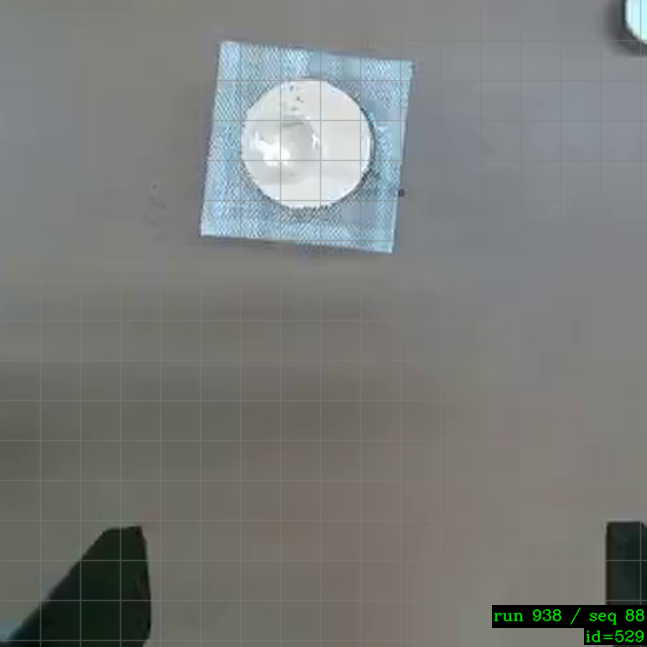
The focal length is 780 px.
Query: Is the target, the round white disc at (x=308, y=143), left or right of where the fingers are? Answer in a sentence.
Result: To reach the round white disc at (x=308, y=143), the hand has to go left.
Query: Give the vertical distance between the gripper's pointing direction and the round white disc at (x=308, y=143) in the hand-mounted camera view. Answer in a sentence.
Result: In the tool frame, the up-or-down offset from the tool line to the round white disc at (x=308, y=143) is 8.6 cm up.
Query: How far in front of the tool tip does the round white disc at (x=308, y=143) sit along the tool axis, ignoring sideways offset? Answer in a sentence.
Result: Counting only the direction the gripper points, the round white disc at (x=308, y=143) is ahead of the jaw tips by 35.8 cm.
